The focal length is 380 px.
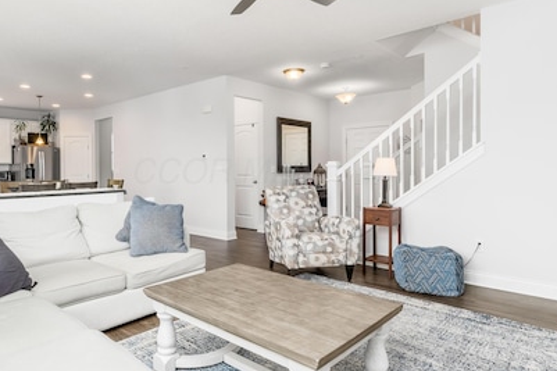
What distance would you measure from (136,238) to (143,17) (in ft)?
6.87

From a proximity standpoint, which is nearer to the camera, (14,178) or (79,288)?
(79,288)

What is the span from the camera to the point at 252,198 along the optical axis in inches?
271

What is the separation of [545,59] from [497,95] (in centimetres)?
43

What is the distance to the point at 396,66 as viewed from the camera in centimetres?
598

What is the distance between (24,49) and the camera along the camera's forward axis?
406 centimetres

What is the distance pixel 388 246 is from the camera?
179 inches

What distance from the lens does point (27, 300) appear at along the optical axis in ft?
6.27

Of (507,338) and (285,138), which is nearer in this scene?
(507,338)

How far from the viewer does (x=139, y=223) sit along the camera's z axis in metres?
3.07

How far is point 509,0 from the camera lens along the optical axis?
3712 mm

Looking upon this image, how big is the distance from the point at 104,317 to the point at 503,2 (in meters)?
4.29

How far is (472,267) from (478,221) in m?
0.45

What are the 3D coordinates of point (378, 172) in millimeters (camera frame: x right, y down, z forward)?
(1047, -145, 4355)

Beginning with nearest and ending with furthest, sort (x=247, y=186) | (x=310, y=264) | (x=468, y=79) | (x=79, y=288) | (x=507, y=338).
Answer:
(x=79, y=288) < (x=507, y=338) < (x=310, y=264) < (x=468, y=79) < (x=247, y=186)

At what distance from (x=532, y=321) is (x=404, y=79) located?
470 centimetres

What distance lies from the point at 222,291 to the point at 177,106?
16.2 feet

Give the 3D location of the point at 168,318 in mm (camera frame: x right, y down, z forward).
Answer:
(-622, 741, 2079)

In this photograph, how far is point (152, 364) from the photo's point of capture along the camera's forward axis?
2.16m

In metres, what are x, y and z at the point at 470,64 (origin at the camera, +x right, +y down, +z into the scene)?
(1.84, -1.20, 4.03)

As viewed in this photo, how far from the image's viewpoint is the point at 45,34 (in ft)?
12.0

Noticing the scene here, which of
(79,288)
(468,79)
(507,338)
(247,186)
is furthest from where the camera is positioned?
(247,186)

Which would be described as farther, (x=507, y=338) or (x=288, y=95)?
(x=288, y=95)
